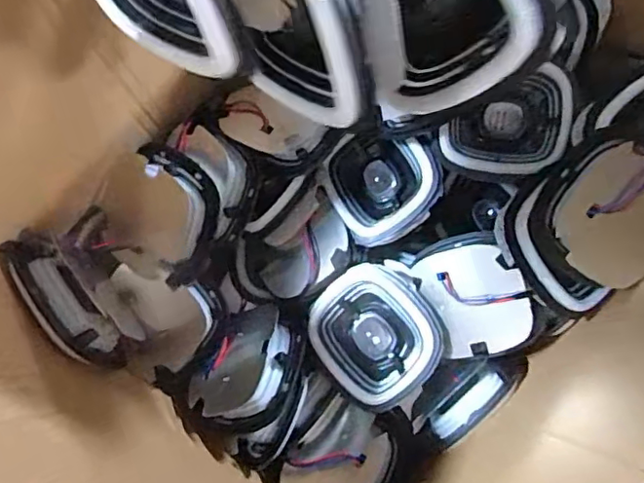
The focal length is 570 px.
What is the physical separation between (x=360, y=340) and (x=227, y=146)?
249 millimetres

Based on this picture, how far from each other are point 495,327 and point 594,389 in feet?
0.431

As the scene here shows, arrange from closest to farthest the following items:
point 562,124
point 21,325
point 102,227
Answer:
point 21,325
point 562,124
point 102,227

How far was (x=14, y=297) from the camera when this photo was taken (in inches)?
20.18

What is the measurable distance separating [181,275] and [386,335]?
223mm

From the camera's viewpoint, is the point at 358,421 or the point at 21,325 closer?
the point at 21,325

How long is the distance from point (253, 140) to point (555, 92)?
311 millimetres

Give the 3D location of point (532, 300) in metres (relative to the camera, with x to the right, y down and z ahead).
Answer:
(0.207, 0.058, 0.552)

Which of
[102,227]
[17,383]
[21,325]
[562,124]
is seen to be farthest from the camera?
[102,227]

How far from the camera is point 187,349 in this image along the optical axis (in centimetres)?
60.2

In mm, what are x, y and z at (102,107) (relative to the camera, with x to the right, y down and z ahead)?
(-201, -124, 539)

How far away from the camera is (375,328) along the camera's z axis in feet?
2.024

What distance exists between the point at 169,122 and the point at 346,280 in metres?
0.257

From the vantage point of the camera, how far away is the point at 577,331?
60.2 centimetres

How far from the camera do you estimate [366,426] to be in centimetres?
66.5

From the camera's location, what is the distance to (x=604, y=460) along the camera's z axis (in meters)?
0.328

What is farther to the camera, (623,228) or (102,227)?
(102,227)

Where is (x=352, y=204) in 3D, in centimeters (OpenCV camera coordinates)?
(3.4, -4.1, 63.7)

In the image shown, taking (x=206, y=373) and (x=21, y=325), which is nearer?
(x=21, y=325)

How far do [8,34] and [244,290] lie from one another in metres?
0.369

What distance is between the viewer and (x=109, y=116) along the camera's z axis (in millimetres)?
557

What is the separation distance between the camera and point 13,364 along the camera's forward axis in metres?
0.433

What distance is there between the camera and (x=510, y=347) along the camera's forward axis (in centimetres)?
56.2
